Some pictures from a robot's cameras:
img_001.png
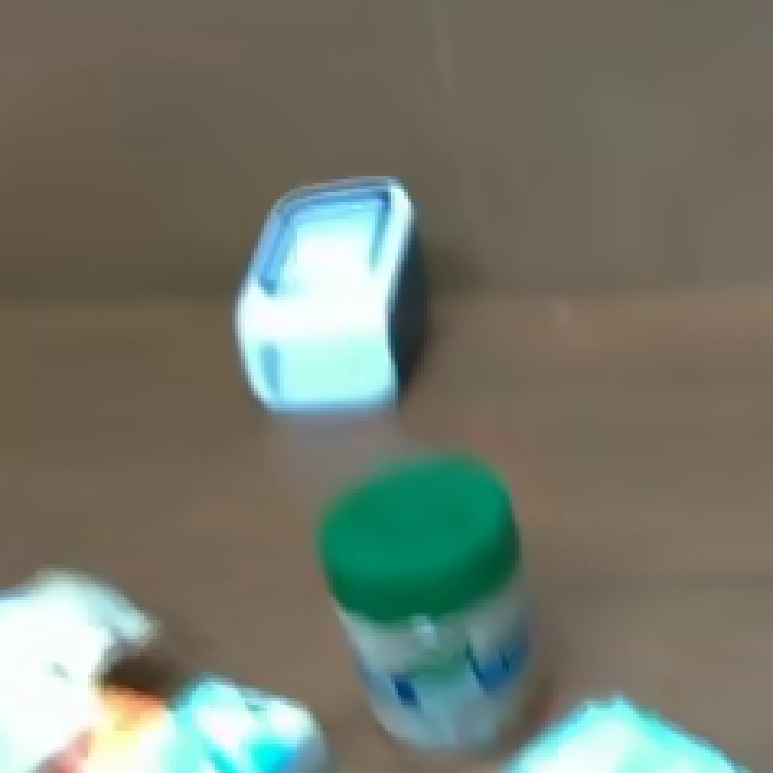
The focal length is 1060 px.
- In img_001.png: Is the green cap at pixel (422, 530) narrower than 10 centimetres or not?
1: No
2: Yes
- 2
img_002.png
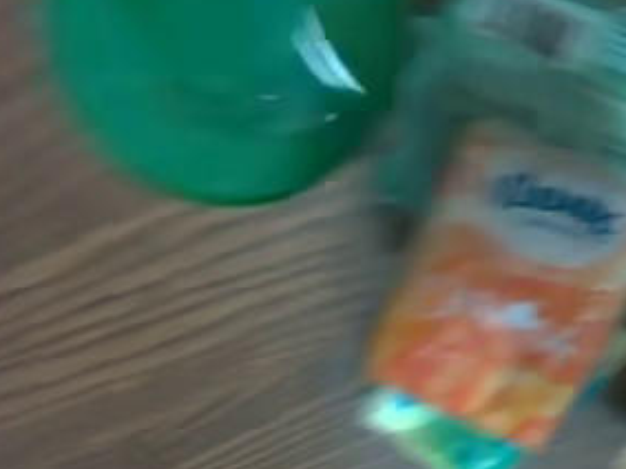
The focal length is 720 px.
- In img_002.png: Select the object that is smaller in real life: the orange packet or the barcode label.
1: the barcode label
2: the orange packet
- 1
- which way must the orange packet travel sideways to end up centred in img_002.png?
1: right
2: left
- 2
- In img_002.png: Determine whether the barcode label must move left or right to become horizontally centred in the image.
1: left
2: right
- 1
